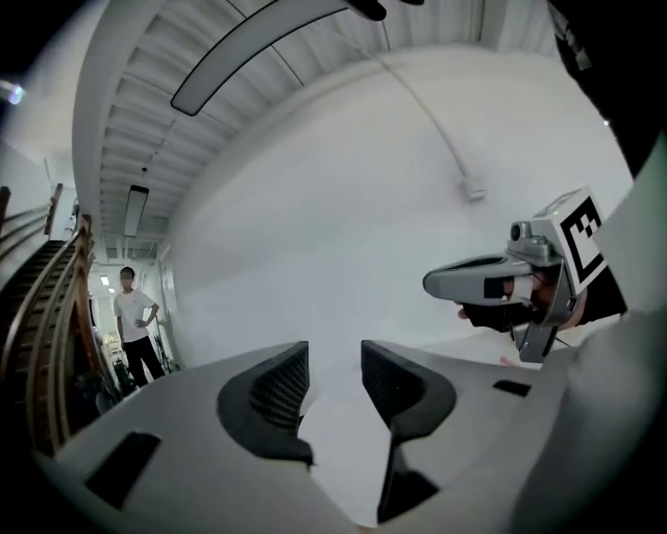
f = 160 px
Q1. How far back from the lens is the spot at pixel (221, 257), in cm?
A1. About 110.7 cm

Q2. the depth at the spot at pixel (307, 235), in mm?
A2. About 781 mm

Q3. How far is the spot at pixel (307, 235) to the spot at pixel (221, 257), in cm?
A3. About 83.5 cm

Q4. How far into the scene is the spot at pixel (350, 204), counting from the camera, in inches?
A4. About 27.2 in

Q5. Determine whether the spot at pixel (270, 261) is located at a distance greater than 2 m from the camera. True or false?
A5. False

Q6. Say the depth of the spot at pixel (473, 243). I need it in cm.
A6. About 49.3 cm

